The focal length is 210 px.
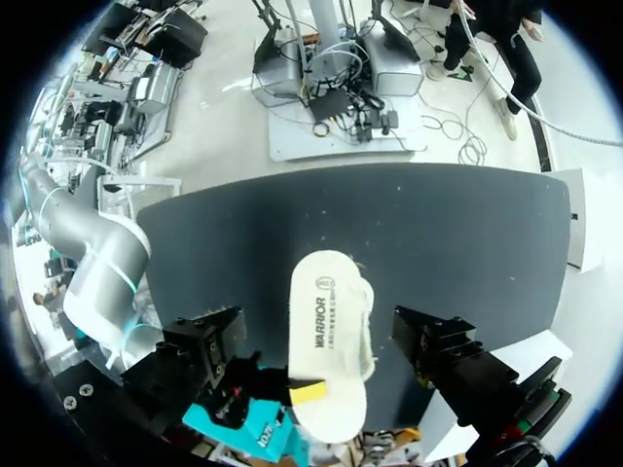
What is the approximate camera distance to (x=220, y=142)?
1.10 meters

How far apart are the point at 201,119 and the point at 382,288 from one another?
5.023ft

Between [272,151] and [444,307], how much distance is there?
40.18 inches

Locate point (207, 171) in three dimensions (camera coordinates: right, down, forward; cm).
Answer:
(-71.0, -44.2, 115.2)

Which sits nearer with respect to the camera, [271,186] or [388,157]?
[271,186]

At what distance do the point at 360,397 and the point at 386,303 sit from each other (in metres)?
0.18

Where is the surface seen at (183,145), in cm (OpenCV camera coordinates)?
(-98.8, -69.7, 116.9)

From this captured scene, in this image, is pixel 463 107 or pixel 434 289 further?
pixel 463 107

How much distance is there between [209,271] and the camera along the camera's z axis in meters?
0.39

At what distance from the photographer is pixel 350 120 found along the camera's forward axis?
877mm

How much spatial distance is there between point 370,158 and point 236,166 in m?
0.76

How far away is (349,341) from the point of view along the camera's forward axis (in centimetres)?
17.4

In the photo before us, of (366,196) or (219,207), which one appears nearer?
(366,196)

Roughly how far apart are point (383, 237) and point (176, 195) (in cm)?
147.9

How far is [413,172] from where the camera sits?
285 millimetres

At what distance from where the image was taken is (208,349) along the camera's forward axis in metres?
0.06

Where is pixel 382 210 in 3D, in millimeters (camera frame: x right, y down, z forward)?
(99, -45, 304)

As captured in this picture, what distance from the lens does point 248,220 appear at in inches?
13.86

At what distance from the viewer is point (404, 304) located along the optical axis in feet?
1.04

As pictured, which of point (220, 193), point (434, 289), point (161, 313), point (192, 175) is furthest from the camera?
point (192, 175)

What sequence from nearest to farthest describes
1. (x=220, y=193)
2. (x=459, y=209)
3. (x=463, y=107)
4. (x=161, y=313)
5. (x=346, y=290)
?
(x=346, y=290)
(x=459, y=209)
(x=220, y=193)
(x=161, y=313)
(x=463, y=107)

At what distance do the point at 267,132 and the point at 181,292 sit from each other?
0.96 metres

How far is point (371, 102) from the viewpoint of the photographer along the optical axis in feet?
2.70
